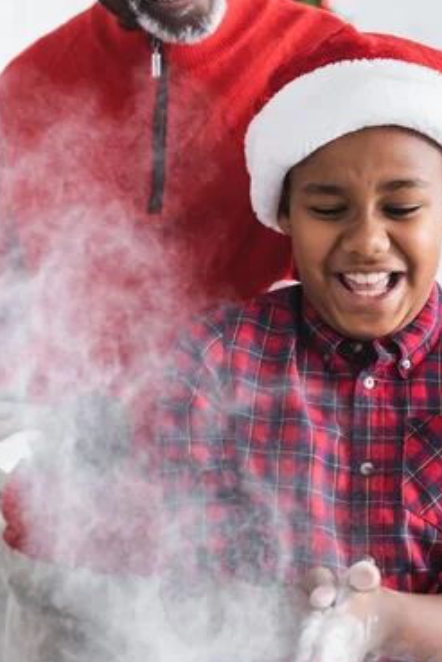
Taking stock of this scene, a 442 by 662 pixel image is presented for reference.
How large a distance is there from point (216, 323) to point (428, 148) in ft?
0.97

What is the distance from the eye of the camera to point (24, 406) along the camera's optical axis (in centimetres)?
167

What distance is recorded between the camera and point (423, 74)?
123cm

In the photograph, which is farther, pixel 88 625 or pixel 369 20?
pixel 369 20

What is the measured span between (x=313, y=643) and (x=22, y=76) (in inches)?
36.0

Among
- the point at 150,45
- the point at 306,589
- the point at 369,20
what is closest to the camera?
the point at 306,589

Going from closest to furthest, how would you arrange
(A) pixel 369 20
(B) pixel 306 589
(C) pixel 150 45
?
1. (B) pixel 306 589
2. (C) pixel 150 45
3. (A) pixel 369 20

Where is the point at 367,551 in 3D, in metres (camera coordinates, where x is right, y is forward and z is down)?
(0.15, 1.21, 0.23)

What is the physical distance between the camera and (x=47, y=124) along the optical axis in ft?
5.06

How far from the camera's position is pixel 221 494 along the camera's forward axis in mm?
1252

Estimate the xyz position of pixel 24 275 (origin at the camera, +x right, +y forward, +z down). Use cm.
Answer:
(-27, 162, -8)

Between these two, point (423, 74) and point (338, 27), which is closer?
point (423, 74)

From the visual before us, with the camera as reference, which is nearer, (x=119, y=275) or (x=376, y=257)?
(x=376, y=257)

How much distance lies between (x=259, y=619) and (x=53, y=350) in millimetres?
569

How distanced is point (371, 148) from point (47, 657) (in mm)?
762

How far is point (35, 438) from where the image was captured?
1.58 m

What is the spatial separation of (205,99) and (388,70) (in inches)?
11.1

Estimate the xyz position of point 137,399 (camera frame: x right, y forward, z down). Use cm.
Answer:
(-10, 144, 8)

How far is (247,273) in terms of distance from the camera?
145 cm

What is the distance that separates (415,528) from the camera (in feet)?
3.92

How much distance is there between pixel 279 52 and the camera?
1.44 m

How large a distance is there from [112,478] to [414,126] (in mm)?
584

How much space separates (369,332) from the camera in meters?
1.21
